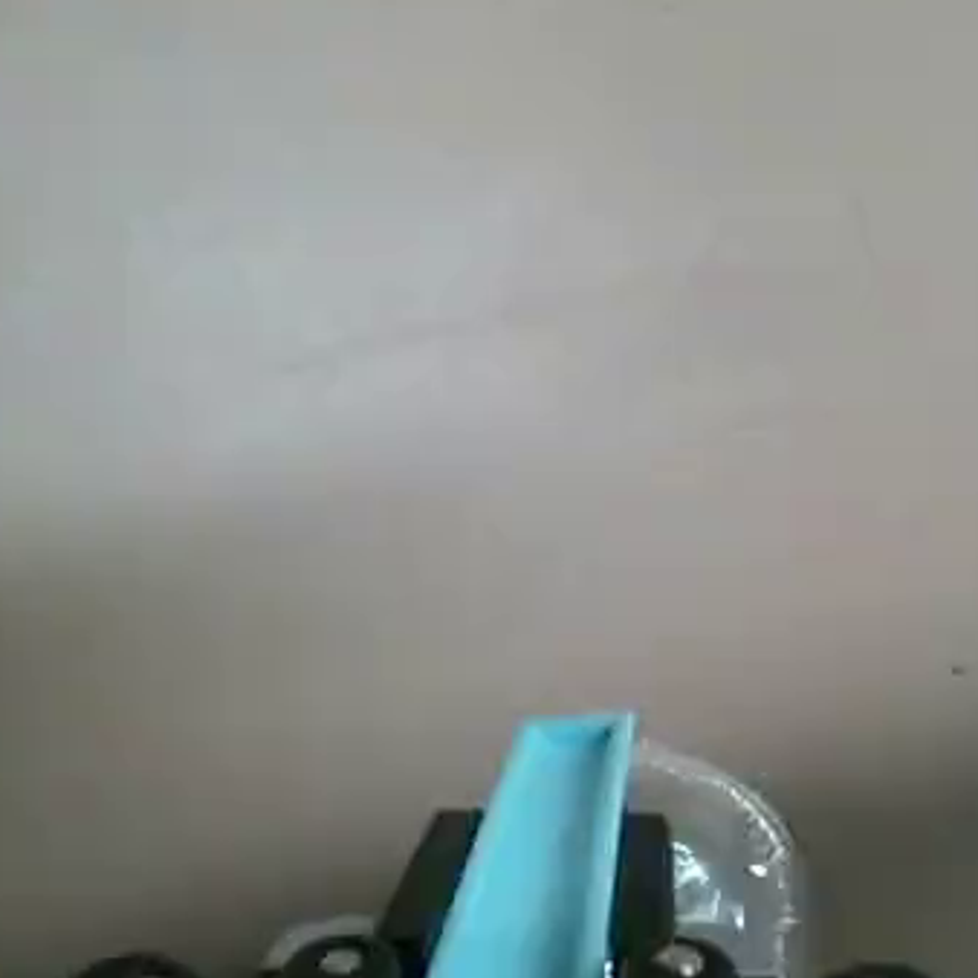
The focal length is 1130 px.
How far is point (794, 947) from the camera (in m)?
0.440
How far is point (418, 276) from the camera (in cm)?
47.1
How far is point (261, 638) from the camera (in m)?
0.466
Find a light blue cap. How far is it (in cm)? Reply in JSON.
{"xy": [536, 947], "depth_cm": 11.6}
